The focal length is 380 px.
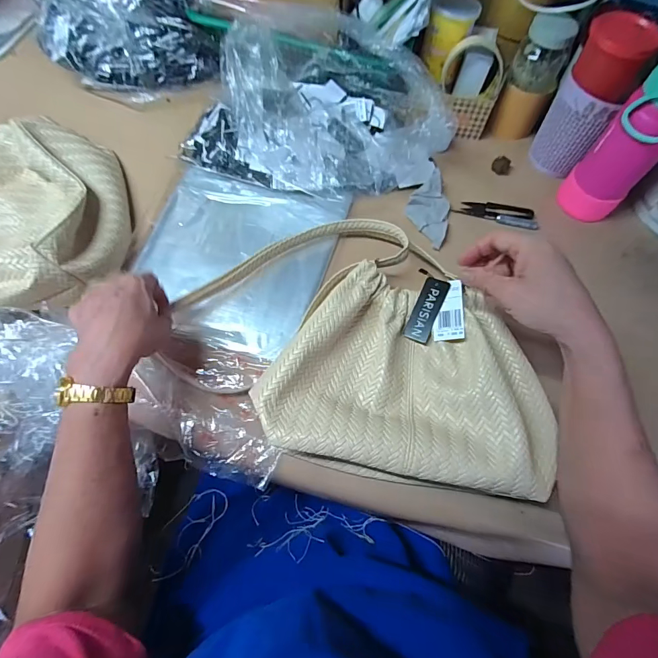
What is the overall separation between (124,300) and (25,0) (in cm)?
68.8

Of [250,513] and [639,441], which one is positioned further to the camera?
[250,513]

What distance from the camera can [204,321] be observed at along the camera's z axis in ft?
1.52

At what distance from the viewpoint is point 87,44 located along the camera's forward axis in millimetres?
574

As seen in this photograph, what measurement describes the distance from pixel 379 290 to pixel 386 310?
0.03 metres

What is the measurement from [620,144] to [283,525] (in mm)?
613

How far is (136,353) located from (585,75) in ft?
1.97

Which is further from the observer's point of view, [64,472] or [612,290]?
[612,290]

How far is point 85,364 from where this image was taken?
313 millimetres

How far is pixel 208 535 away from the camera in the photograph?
0.42 m

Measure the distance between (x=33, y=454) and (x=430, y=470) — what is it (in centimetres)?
37.9

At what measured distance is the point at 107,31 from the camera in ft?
1.90

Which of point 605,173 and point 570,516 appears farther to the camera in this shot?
point 605,173

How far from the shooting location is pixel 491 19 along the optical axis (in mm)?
622

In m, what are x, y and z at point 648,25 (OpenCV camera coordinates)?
(0.367, -0.345, 0.445)

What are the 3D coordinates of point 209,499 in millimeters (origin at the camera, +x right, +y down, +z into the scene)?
(-142, 205, 444)

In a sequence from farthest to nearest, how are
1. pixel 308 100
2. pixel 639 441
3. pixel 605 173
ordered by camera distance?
pixel 308 100 > pixel 605 173 > pixel 639 441

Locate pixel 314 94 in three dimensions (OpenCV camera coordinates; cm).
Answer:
(-2.0, -35.1, 59.0)

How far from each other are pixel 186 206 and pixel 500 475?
0.50m

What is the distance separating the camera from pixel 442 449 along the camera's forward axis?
34.5 centimetres

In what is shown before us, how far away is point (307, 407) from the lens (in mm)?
375

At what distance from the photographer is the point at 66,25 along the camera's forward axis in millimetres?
597

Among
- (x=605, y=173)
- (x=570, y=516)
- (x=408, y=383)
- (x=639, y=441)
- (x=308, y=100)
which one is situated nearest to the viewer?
(x=639, y=441)
